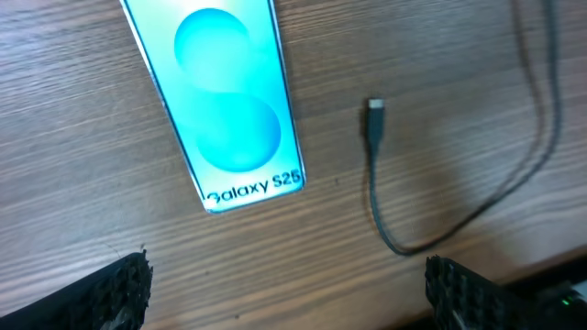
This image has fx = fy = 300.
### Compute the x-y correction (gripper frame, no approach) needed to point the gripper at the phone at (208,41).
left by 4.3 cm, up by 6.3 cm

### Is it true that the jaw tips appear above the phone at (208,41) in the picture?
no

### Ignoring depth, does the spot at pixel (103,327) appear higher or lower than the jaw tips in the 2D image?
lower

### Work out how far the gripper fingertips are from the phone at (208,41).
12.1 cm

